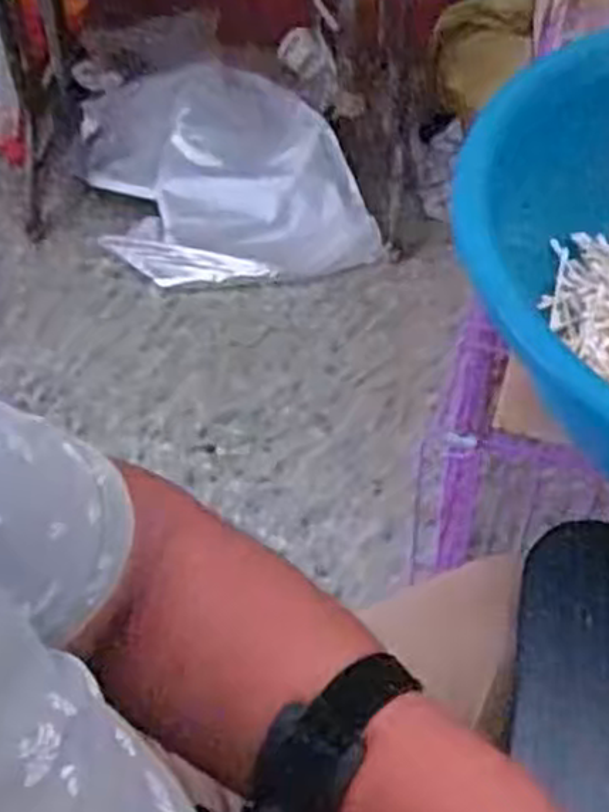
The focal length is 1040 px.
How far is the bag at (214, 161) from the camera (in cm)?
142.8
